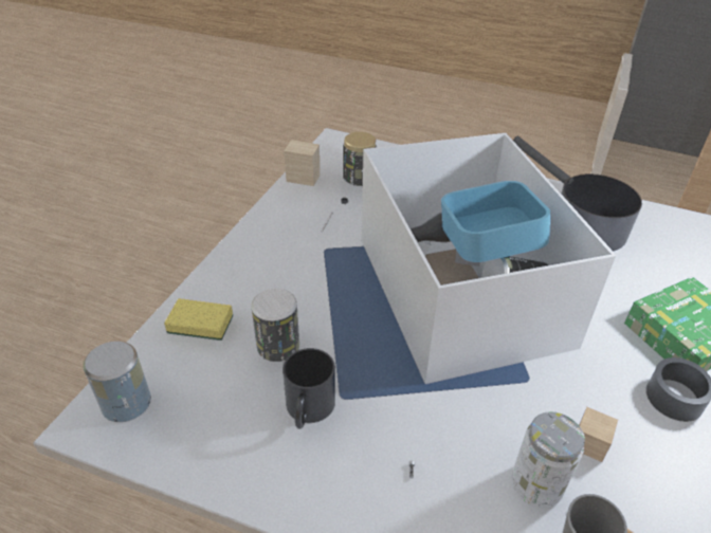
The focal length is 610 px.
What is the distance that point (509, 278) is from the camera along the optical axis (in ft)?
2.98

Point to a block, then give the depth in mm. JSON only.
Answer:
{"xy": [597, 433], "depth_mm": 895}

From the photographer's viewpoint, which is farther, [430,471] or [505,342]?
[505,342]

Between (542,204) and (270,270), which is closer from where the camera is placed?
(542,204)

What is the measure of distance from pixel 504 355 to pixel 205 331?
1.693 ft

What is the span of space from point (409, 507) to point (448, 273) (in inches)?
18.63

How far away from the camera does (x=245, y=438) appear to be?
945 mm

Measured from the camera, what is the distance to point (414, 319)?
1.03m

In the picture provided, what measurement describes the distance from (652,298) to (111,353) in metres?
0.92

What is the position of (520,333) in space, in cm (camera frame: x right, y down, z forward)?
(27.4, 11.2, 100.5)

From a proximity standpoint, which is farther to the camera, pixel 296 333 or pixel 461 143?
pixel 461 143

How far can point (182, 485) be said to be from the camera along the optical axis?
88.7 centimetres

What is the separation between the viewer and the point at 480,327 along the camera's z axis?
0.96 meters

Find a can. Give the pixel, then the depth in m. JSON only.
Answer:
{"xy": [275, 324], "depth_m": 0.992}

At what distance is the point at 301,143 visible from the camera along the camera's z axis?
4.754ft

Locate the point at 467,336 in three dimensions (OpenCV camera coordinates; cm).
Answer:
(17.9, 11.3, 97.1)

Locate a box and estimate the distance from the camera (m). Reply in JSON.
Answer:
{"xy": [691, 324], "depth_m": 1.052}

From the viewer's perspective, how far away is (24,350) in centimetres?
210.3

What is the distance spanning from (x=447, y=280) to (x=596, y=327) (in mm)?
293

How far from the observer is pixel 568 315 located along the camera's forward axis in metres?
1.01

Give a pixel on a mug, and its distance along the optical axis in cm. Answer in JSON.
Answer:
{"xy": [309, 374], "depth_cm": 100.7}
